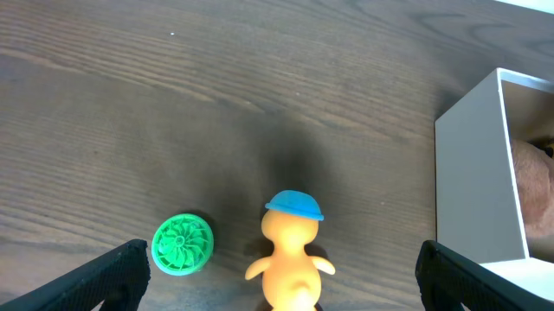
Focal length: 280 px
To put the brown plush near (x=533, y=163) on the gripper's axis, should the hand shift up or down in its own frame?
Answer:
down
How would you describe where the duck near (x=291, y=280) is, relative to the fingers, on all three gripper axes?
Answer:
1.0 cm to the right, 11.1 cm down, 8.3 cm forward
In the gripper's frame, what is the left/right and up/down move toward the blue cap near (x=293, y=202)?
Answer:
1.3 cm to the right, 7.3 cm down
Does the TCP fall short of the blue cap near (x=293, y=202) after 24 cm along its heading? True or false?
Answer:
false
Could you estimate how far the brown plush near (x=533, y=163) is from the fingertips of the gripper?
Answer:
27.5 cm
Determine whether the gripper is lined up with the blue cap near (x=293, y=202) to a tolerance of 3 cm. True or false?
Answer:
false
